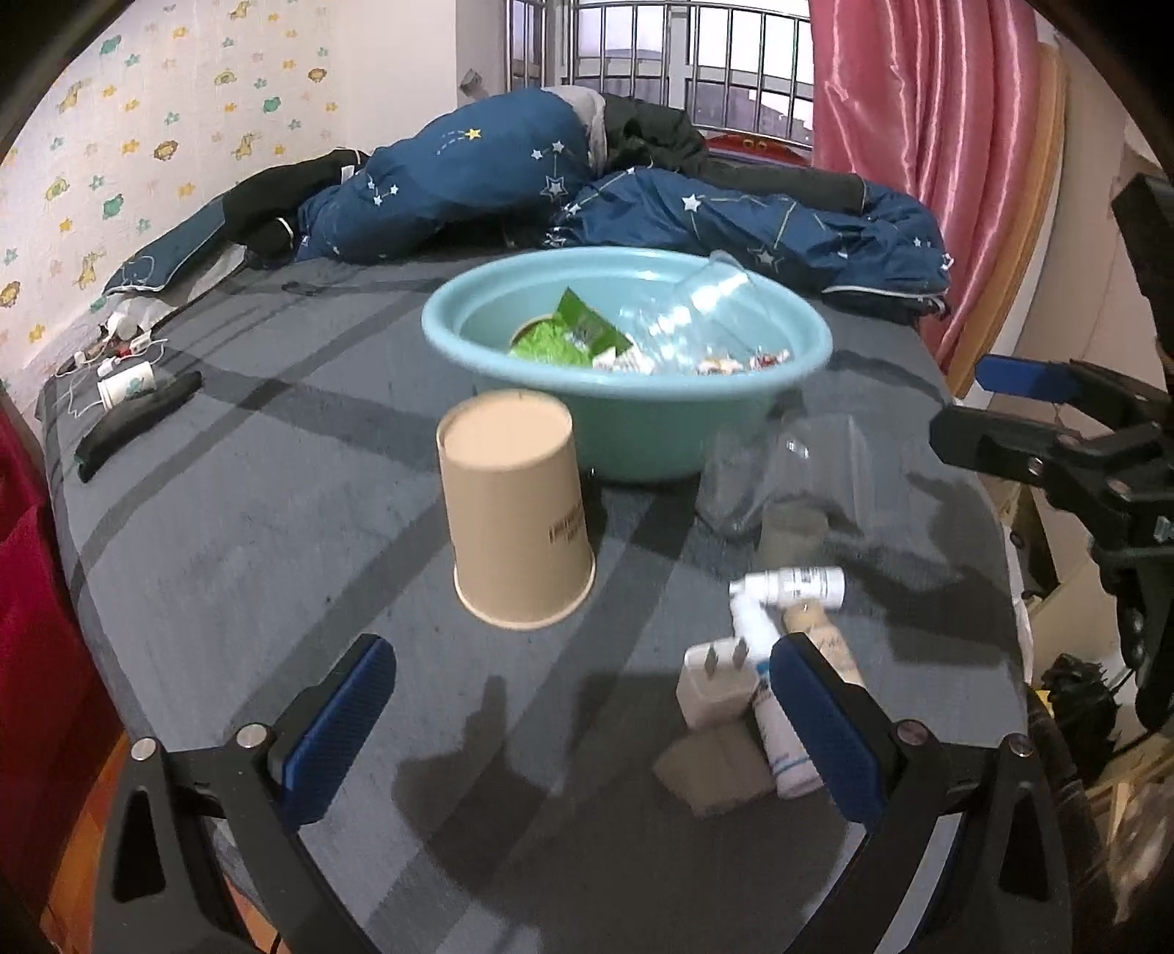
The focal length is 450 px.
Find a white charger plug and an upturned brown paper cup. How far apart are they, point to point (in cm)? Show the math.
White charger plug: pixel (716, 683), depth ≈ 16.1 cm
Upturned brown paper cup: pixel (514, 514), depth ≈ 16.5 cm
Gap in the image plane ≈ 10.2 cm
Depth gap = 16.5 − 16.1 = 0.4 cm
Distance = √(gap in the image plane² + depth gap²) = √(10.2² + 0.4²) = 10.2 cm
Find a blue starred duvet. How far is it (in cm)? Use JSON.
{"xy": [514, 177], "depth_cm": 54.9}
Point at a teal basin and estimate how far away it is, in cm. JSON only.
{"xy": [632, 434], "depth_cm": 22.4}
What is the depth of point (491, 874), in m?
0.124
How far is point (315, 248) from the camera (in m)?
0.834
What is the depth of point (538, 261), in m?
0.353
